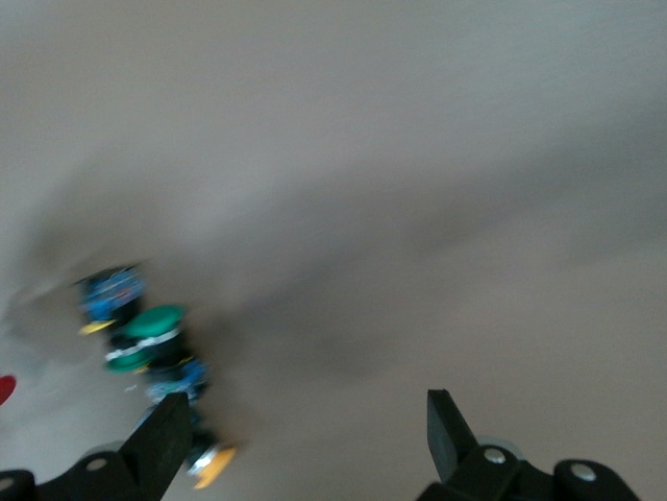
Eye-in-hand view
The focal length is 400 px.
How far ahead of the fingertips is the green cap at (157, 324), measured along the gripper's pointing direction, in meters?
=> Something like 0.132 m.
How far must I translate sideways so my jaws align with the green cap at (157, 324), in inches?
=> Maybe 4.7 in left.
